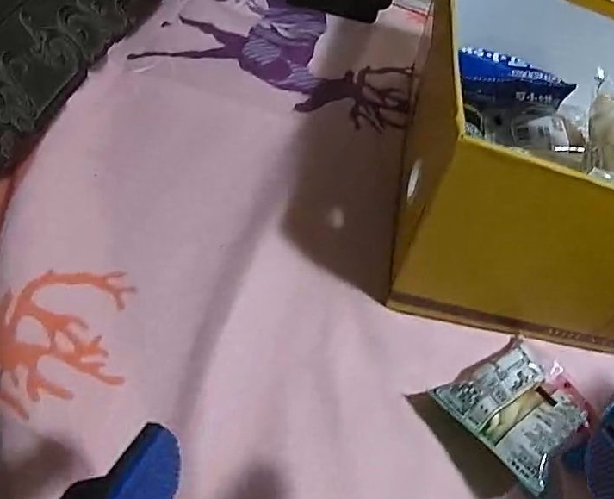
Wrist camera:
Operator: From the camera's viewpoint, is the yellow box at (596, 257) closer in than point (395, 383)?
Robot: yes
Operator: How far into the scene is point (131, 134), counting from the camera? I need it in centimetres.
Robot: 33 centimetres
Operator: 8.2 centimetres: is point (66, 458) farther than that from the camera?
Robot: yes
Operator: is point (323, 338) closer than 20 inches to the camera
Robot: yes
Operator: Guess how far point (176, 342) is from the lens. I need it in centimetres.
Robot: 25 centimetres
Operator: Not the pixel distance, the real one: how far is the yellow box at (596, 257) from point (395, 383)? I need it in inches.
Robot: 4 inches
